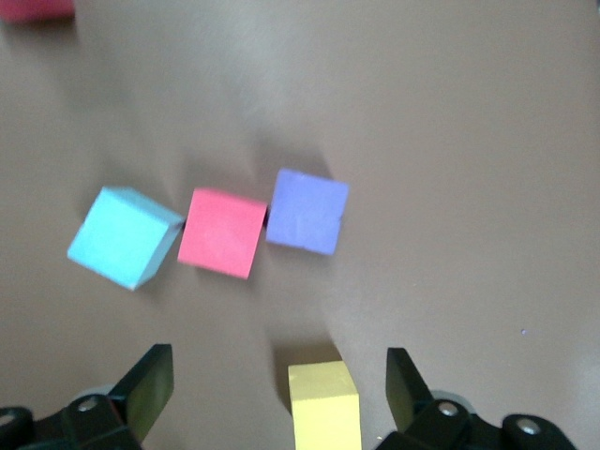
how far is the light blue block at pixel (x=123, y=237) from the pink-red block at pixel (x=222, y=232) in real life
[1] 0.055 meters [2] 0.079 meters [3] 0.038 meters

2

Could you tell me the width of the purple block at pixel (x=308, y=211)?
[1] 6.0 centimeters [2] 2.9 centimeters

1

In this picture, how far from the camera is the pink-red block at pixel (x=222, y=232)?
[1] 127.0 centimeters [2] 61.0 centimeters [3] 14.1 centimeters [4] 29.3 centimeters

4

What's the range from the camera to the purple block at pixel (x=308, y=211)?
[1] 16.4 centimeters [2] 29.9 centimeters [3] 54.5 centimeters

2

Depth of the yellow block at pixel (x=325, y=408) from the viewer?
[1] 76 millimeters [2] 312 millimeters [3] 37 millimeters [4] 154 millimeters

2

